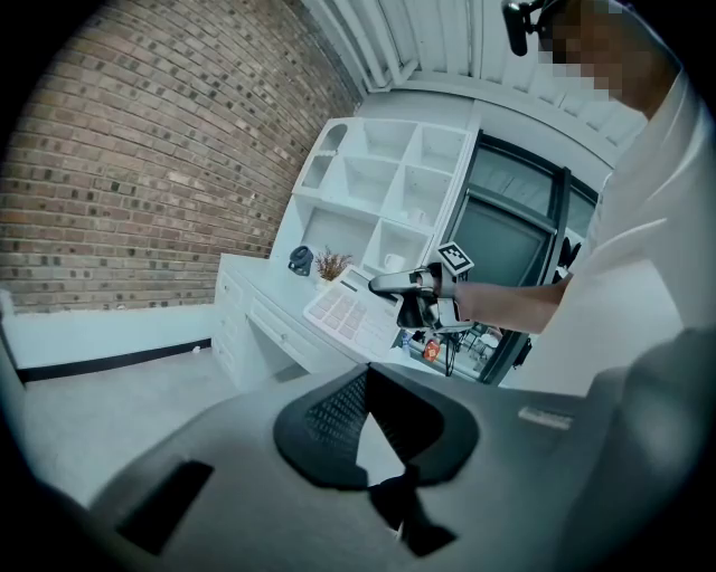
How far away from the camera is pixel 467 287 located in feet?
0.921

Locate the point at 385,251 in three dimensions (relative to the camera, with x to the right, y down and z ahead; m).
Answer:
(0.146, -0.195, 1.034)

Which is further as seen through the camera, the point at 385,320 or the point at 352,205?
the point at 352,205

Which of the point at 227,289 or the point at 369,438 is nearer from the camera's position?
the point at 227,289

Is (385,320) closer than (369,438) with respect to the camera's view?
Yes

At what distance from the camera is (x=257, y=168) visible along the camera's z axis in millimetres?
884

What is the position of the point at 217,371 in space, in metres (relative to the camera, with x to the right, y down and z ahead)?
(-0.970, 0.596, 0.857)

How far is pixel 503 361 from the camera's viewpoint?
3.508ft

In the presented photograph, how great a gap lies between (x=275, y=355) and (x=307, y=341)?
70.4cm

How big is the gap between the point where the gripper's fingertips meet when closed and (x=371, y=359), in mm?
99

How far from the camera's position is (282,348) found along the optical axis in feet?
2.004

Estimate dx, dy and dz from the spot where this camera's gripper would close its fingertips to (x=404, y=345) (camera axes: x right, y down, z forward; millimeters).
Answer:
(359, 488, 1277)

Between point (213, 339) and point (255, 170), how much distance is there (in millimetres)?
1180

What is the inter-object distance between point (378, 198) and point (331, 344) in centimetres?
100.7

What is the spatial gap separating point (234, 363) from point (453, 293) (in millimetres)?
1163

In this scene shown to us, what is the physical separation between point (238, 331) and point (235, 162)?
984 mm

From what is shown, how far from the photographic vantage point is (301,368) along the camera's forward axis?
1.296 meters

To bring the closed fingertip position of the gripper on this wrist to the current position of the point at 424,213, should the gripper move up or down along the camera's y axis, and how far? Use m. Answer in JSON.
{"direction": "up", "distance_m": 0.425}

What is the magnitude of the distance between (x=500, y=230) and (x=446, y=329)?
4.858 ft

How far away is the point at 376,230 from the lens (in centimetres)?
87.0

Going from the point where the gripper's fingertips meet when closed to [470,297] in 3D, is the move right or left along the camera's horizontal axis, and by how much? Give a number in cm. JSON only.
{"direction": "right", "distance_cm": 19.2}

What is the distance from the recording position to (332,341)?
52.6cm

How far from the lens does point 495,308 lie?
274 millimetres

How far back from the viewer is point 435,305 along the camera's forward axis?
0.267 meters

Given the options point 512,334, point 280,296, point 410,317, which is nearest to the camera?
point 410,317

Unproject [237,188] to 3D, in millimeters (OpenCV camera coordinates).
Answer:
(-778, -598, 839)

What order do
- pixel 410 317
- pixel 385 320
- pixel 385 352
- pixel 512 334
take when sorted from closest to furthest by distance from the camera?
pixel 385 352 → pixel 385 320 → pixel 410 317 → pixel 512 334
